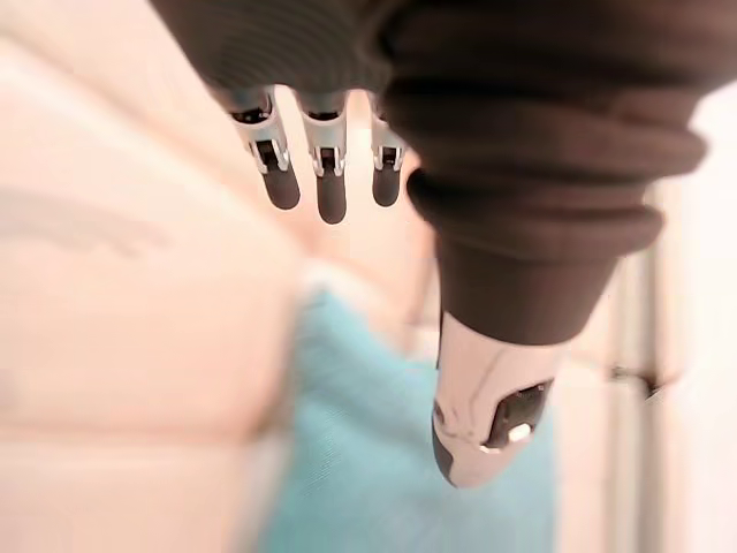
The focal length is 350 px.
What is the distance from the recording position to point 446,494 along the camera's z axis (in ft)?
0.984

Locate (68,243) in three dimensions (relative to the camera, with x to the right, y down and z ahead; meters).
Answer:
(-0.150, -0.020, 0.170)

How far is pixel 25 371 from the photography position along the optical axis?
158mm

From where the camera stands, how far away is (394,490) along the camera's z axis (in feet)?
0.912

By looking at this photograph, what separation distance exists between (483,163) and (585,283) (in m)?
0.028

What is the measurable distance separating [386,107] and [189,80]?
0.217m

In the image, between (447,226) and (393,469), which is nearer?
(447,226)

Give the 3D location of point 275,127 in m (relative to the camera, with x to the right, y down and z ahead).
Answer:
(-0.036, -0.056, 0.124)

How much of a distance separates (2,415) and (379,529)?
242 millimetres

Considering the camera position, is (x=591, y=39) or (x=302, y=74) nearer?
(x=591, y=39)

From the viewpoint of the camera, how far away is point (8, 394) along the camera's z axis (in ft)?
0.504

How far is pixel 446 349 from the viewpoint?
79 millimetres

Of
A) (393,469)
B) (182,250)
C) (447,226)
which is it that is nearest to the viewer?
(447,226)

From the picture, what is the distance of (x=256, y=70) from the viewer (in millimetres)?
70

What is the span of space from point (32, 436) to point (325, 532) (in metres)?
0.189

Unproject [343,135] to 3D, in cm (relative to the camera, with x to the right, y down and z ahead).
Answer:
(-1.3, -5.9, 13.6)

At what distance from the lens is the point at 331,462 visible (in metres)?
0.265

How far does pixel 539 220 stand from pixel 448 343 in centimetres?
3.3

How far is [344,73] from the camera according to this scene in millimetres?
63

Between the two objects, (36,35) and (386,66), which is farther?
(36,35)

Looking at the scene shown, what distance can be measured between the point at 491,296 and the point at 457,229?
0.014 m

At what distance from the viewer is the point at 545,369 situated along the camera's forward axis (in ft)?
0.235

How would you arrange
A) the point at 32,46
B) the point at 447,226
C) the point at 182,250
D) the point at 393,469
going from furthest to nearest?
the point at 393,469 > the point at 182,250 > the point at 32,46 > the point at 447,226
